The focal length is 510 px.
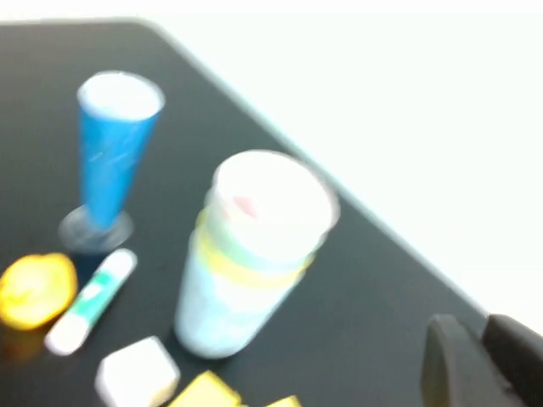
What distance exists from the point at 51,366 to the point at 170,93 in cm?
40.9

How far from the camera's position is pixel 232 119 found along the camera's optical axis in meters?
0.661

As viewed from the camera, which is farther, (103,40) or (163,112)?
(103,40)

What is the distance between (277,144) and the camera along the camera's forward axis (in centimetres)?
65.5

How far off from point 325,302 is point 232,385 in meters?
0.134

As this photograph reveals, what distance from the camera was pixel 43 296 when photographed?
0.345 meters

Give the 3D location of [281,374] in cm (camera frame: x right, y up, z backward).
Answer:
(1.3, -12.5, -38.8)

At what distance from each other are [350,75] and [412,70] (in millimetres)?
76

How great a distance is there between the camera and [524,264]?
53.3cm

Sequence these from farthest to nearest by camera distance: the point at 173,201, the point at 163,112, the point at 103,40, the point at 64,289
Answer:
1. the point at 103,40
2. the point at 163,112
3. the point at 173,201
4. the point at 64,289

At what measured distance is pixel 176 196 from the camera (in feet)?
1.659

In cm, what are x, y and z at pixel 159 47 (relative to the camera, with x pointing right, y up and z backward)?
(-15.1, 23.5, -74.4)

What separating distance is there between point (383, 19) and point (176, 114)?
0.856 ft

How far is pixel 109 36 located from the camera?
715 millimetres

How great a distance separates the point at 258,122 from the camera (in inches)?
26.77

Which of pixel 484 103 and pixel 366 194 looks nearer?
pixel 484 103

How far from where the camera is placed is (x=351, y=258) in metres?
0.530

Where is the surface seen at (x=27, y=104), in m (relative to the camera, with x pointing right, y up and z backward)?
(-0.245, 0.109, -0.534)

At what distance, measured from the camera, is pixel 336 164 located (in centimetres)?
65.0

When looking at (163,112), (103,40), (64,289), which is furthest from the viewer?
(103,40)

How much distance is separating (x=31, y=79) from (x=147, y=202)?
0.719 ft

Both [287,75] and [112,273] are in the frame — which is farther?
[287,75]

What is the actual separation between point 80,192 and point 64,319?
0.150 m
